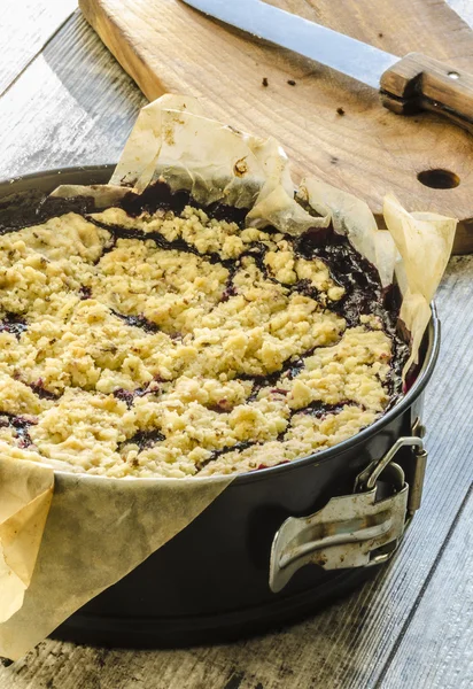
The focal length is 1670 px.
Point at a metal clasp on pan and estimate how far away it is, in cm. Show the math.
Position in the image: (353, 521)
Opposite edges: (270, 581), (426, 459)
Apparent size = √((426 - 270)² + (581 - 459)²) = 198 px
Physical size ≈ 7.2 cm
Depth = focal length × physical size / apparent size = 1670 × 7.2 / 198 = 60.7 cm
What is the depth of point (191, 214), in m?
0.748
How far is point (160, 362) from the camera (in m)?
0.670
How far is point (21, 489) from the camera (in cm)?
56.7
